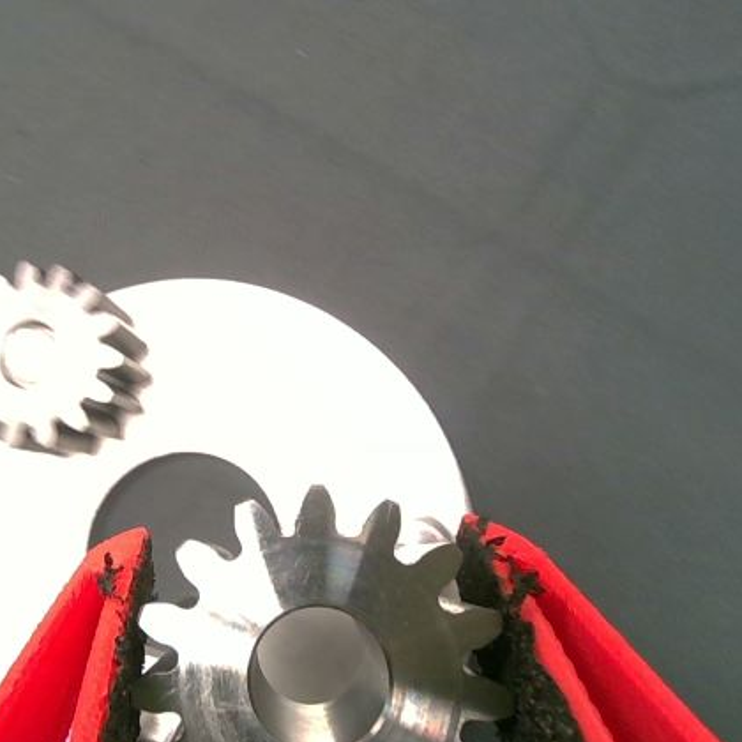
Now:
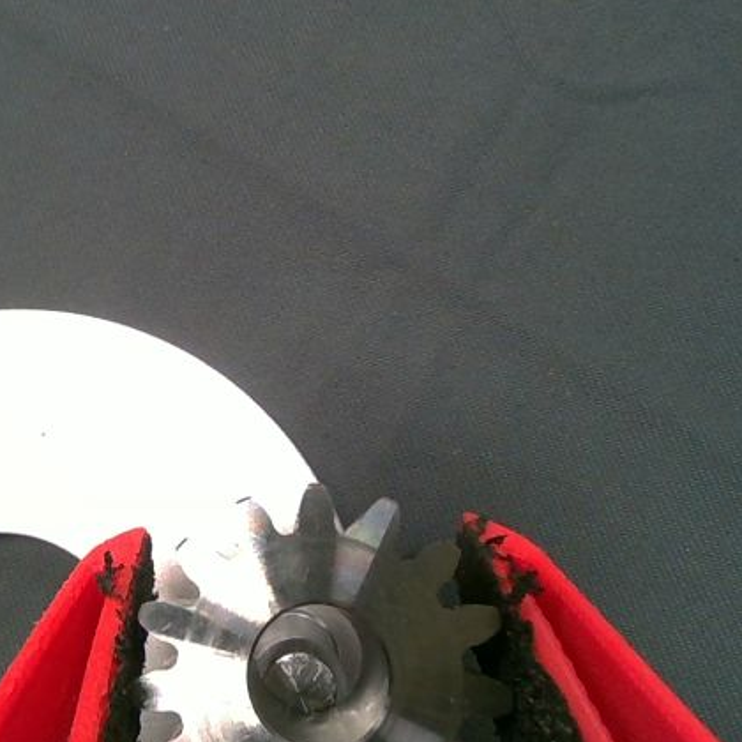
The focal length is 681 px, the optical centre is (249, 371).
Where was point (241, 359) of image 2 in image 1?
[366, 318]
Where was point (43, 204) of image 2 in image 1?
[206, 199]
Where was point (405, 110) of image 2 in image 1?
[500, 113]
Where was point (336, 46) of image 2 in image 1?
[441, 62]
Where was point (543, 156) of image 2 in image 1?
[620, 147]
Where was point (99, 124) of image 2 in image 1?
[248, 134]
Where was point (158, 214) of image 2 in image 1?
[296, 205]
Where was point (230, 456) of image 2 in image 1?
[359, 393]
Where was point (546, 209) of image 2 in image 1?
[623, 191]
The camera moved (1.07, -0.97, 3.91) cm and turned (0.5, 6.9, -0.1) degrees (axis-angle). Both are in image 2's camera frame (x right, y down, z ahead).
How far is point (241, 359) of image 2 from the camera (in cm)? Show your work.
In image 1: (366, 318)
Lens distortion: small
Corrected for the turn = (366, 318) rotated by (-0.5, -6.9, 0.1) degrees = (283, 325)
Shift in x = 283 − 241 = 42 px
Pixels from centre = 283 − 249 = 34 px
Depth = (focal length × move right − pixels from centre × move ahead) ÷ shift = (681 × 1.07 − 34 × 3.91) ÷ 42 = (728.67 − 132.94) ÷ 42 = 595.73 ÷ 42 = 14.2 cm
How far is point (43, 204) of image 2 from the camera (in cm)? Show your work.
In image 1: (206, 199)
Lens distortion: small
Corrected for the turn = (206, 199) rotated by (-0.5, -6.9, 0.1) degrees = (123, 203)
Shift in x = 123 − 43 = 80 px
Pixels from centre = 123 − 249 = -126 px
Depth = (focal length × move right − pixels from centre × move ahead) ÷ shift = (681 × 1.07 − (-126) × 3.91) ÷ 80 = (728.67 − (-492.66)) ÷ 80 = 1221.33 ÷ 80 = 15.3 cm
